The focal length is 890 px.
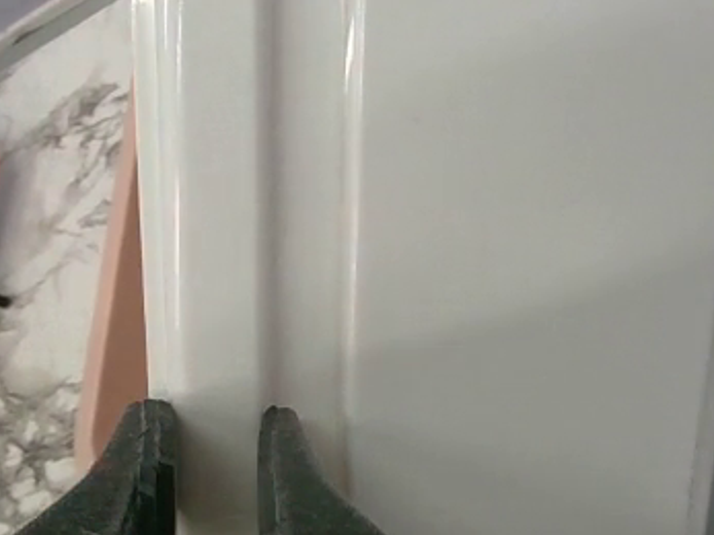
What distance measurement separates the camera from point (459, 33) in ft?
0.464

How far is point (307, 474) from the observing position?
0.352ft

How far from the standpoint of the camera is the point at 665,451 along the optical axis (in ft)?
0.528

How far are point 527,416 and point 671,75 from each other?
0.060 m

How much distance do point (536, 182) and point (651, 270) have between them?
25mm

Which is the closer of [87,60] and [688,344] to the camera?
[688,344]

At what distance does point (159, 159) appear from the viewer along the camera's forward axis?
138 mm

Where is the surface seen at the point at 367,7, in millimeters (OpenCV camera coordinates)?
(1, -39, 139)

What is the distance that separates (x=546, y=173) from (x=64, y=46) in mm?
599

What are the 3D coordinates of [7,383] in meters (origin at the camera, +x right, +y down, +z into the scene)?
(-0.251, 0.083, 0.612)

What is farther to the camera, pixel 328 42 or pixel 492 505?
pixel 492 505

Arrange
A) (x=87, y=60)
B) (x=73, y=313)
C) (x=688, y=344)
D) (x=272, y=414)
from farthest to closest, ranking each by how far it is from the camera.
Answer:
(x=87, y=60) → (x=73, y=313) → (x=688, y=344) → (x=272, y=414)

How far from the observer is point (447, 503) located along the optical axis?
0.518ft

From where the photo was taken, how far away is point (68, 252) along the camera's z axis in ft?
1.989

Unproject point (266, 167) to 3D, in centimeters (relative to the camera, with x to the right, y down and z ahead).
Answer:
(-1.5, -1.6, 14.0)

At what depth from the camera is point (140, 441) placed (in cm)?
11.8

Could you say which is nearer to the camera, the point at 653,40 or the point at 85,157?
the point at 653,40

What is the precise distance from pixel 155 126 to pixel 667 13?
0.081 m

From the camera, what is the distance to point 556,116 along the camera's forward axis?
14.7 centimetres

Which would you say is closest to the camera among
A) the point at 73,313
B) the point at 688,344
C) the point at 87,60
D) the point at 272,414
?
the point at 272,414

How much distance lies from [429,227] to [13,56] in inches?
25.88

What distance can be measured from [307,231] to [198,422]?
0.035 meters

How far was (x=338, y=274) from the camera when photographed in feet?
0.477
